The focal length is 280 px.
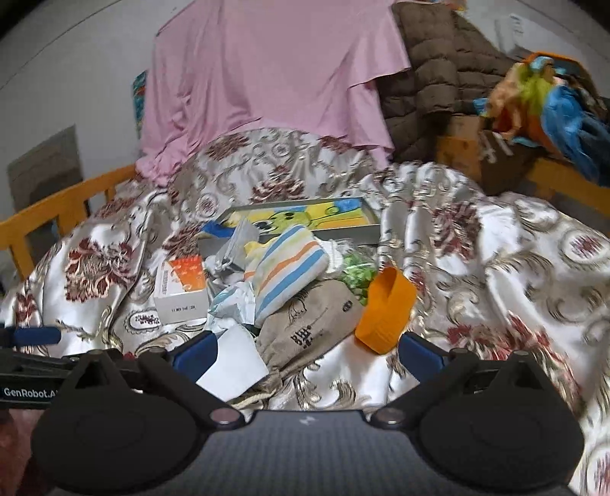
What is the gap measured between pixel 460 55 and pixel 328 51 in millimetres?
597

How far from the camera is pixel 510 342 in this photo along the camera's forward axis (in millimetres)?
248

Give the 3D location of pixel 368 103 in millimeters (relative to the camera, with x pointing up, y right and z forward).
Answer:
(556, 207, 839)

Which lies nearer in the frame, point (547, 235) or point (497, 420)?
point (497, 420)

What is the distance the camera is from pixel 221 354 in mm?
257

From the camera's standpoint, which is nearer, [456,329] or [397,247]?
[456,329]

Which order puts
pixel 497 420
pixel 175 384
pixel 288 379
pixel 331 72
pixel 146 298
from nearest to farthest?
pixel 497 420 → pixel 175 384 → pixel 288 379 → pixel 146 298 → pixel 331 72

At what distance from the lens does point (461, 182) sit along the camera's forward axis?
56.0cm

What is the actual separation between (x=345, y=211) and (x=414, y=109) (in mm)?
484

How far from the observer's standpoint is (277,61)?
100.9cm

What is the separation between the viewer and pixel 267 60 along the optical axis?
1004 mm

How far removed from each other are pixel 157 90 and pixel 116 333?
1.264 m

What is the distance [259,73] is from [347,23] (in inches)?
18.72

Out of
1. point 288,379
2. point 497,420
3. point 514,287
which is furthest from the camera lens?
point 514,287

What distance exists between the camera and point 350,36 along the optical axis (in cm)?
94.8

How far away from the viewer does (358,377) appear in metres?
0.267

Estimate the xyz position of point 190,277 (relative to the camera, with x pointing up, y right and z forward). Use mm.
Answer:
(-17, -169, 383)

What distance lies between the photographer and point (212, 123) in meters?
1.112

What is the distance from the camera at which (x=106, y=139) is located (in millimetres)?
1164

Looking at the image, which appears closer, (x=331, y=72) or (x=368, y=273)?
(x=368, y=273)

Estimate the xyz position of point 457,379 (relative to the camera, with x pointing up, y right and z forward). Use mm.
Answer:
(-33, 44, 70)

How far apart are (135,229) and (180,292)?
27.9 cm

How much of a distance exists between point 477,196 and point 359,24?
3.368 feet
